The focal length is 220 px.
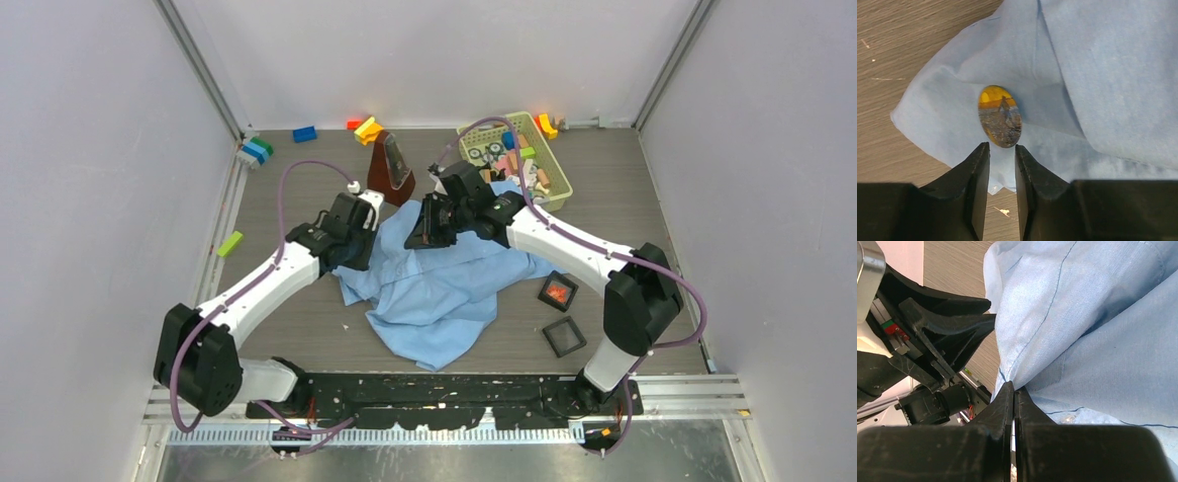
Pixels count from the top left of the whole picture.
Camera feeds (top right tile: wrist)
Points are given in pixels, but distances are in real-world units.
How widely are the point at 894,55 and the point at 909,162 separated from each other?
12.2cm

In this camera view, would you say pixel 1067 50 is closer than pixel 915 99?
Yes

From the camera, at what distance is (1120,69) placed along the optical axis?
8.8 cm

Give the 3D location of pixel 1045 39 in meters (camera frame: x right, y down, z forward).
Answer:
(0.012, -0.036, 0.099)

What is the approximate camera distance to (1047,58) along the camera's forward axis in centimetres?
10.1

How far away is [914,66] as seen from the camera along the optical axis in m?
0.225

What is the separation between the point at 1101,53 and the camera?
0.090 metres

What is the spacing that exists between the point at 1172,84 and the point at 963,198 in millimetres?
82

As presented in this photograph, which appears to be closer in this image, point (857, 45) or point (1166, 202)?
point (1166, 202)

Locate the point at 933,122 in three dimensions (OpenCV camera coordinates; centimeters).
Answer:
(-6.7, 0.2, 17.2)

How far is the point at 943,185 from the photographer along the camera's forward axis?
0.076m

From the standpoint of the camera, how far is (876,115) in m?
0.239

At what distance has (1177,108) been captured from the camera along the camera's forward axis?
0.271 ft

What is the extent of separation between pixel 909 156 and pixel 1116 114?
0.237m

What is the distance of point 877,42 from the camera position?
0.217 metres

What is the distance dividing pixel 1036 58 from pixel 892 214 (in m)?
0.088

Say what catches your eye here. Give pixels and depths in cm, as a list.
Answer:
- brooch [1000, 116]: 13.9 cm

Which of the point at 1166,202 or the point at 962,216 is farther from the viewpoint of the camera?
the point at 962,216
